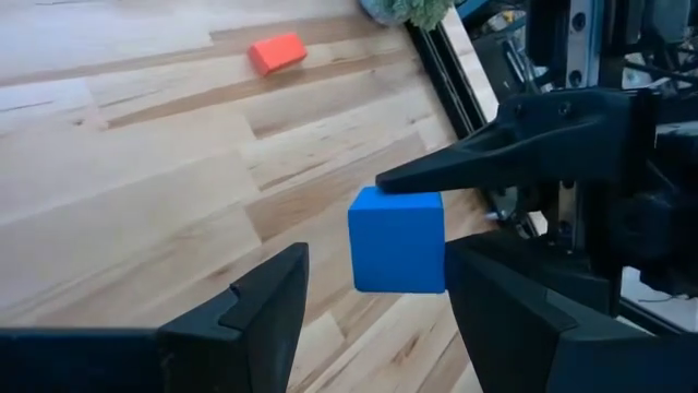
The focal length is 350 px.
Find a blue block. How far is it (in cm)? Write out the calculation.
Position in the image: (396, 222)
Opposite edges: (396, 195), (396, 292)
Span in pixels = 292 - 195 = 97 px
True span ~ 3.3 cm
Distance = focal length * true span / span in pixels = 350 * 3.3 / 97 = 11.9 cm
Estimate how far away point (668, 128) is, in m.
0.131
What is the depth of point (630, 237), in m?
0.133
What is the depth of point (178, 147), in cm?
29.8
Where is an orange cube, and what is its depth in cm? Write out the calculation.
Position in the image: (275, 52)
Opposite edges: (271, 38), (283, 66)
Span in pixels = sqrt((283 - 271)**2 + (66 - 38)**2) = 30 px
True span ~ 3.2 cm
Distance = focal length * true span / span in pixels = 350 * 3.2 / 30 = 37.3 cm
